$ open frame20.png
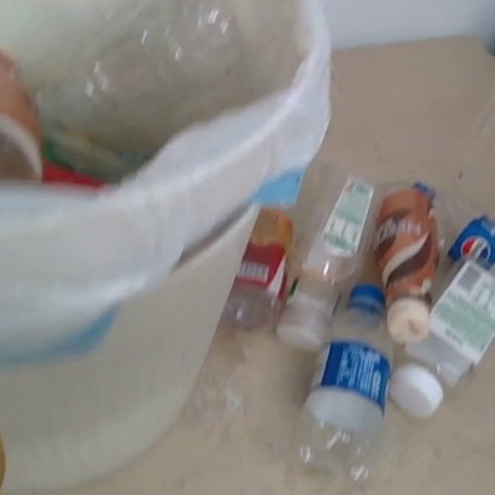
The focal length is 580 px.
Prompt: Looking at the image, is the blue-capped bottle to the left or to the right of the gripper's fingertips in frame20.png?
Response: Right.

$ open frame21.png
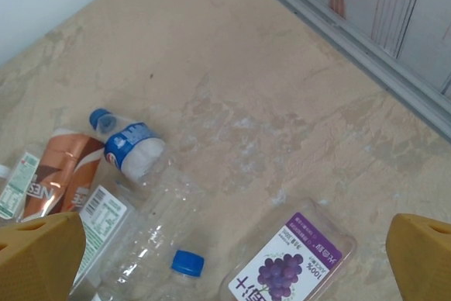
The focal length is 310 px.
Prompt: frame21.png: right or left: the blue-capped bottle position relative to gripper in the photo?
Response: Left.

